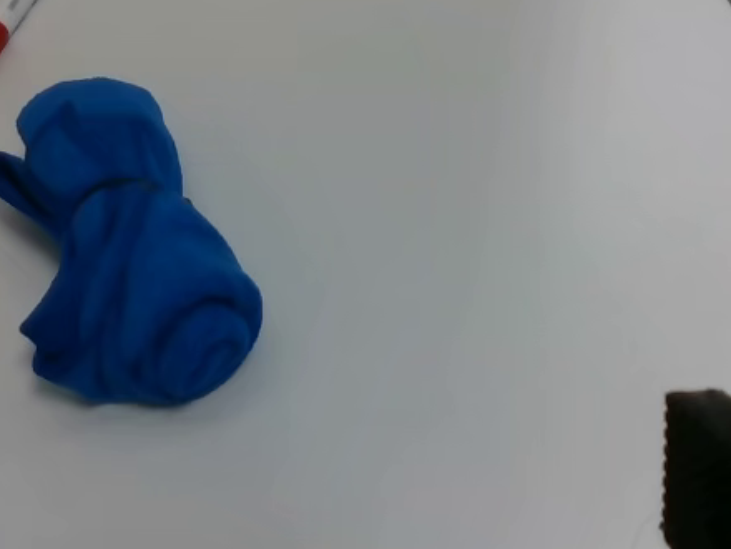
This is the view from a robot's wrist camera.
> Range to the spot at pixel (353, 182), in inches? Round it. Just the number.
17
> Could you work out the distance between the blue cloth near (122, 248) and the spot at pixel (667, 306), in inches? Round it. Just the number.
8
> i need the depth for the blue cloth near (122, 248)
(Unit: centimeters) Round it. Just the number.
36
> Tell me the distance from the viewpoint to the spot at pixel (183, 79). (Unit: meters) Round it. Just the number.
0.49
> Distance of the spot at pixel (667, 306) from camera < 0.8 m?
yes
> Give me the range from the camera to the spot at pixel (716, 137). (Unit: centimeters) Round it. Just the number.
42
